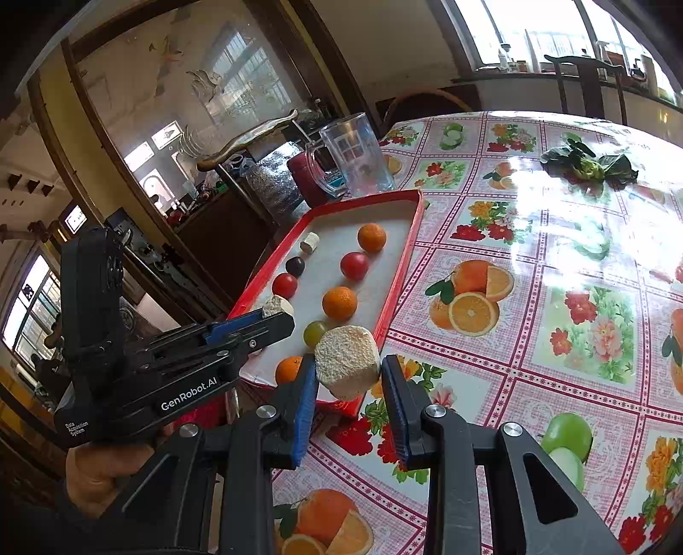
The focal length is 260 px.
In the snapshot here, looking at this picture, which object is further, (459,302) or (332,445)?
(459,302)

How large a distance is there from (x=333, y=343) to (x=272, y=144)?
2.896 ft

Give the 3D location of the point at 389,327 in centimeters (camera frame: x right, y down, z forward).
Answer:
(3.8, 3.1, 23.8)

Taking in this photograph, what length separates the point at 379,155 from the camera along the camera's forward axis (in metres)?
0.374

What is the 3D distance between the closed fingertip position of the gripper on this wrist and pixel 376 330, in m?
0.077

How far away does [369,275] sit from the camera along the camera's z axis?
11.73 inches

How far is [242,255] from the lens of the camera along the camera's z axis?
124.1 centimetres

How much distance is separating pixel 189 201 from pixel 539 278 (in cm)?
145.4

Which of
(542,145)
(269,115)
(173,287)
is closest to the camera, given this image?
(542,145)

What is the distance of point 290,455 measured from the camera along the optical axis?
0.206ft

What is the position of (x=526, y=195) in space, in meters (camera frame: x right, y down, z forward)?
(0.238, -0.131, 0.276)

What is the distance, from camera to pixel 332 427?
19.1cm

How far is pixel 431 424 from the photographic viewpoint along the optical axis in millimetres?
72

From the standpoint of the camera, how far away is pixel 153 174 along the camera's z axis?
1085mm

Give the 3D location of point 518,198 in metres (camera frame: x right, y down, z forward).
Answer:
(0.227, -0.127, 0.279)

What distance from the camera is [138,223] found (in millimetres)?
892

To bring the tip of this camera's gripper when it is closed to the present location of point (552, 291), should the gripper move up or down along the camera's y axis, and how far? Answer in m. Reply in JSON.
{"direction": "up", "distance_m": 0.038}

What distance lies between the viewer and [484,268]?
236 mm

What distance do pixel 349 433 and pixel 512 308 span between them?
0.169m

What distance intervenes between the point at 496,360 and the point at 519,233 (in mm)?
159

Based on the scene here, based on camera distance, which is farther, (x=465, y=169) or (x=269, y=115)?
(x=269, y=115)

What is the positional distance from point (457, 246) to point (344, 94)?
1780mm

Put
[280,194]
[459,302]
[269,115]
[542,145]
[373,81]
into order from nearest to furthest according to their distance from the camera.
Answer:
1. [459,302]
2. [542,145]
3. [280,194]
4. [269,115]
5. [373,81]

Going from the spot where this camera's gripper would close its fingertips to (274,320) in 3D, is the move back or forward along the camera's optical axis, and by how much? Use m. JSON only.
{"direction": "forward", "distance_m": 0.047}

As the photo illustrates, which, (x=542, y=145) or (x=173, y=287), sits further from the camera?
(x=173, y=287)

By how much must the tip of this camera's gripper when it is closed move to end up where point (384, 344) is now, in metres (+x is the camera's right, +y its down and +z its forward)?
(0.031, 0.009, 0.098)

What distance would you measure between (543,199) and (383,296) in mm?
253
